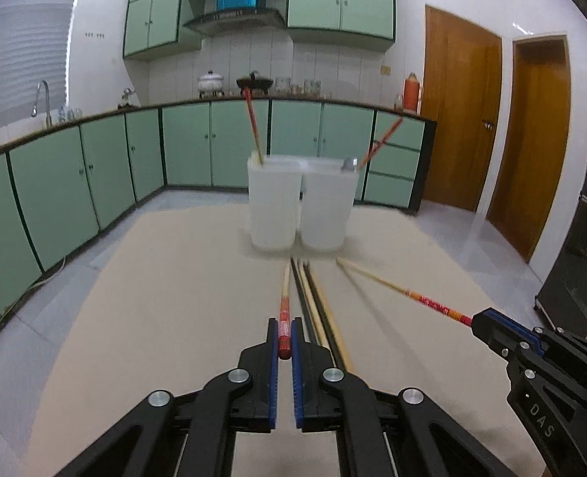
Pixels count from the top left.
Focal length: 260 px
From the camera's viewpoint, the closer of the surface at column 370, row 257 and the surface at column 102, row 169 is the surface at column 370, row 257.
The surface at column 97, row 95 sits 1.44 metres from the camera.
Out of the surface at column 89, row 364 and the surface at column 207, row 306, closest to the camera is the surface at column 89, row 364.
